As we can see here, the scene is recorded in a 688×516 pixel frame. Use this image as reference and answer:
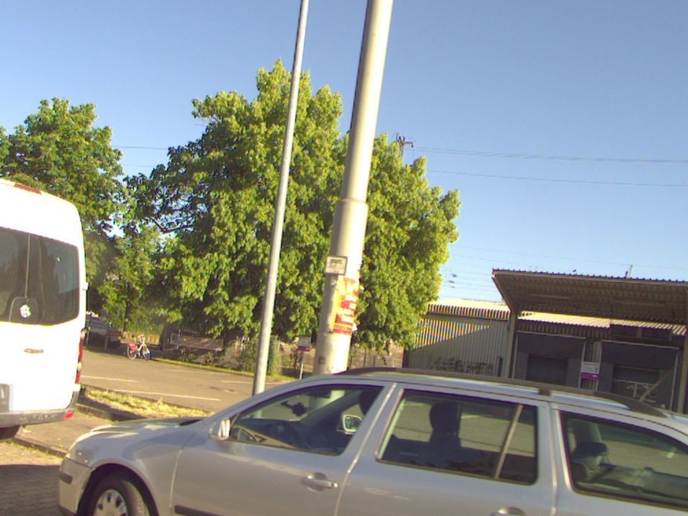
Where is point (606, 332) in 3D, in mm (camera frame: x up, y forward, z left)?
(-2807, 29218, -9817)

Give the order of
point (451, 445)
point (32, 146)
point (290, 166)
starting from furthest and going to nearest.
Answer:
1. point (32, 146)
2. point (290, 166)
3. point (451, 445)

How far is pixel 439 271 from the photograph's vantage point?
3645 centimetres

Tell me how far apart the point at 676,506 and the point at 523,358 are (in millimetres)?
27173

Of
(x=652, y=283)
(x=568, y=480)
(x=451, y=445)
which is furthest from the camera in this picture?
(x=652, y=283)

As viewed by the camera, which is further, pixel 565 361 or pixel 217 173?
pixel 217 173

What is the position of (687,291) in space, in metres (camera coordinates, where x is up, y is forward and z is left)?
(-1.12, 25.18, -10.88)

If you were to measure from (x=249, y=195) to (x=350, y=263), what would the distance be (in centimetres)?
2421

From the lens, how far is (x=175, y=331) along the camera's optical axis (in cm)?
3335

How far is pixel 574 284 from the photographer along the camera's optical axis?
26.8m

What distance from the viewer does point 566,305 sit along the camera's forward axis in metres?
29.6

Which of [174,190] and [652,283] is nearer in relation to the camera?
[652,283]

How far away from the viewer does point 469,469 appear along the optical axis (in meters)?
4.93

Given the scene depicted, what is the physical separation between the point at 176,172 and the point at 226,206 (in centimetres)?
780

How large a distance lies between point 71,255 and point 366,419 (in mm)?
4381

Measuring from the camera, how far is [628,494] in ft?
10.7

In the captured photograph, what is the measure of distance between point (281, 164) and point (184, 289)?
20.8 m

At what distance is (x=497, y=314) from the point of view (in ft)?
121

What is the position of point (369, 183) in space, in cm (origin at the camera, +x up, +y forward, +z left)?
(77, 811, -25)

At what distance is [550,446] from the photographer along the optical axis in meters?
3.53

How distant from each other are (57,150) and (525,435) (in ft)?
111

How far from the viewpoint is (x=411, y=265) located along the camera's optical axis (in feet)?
119
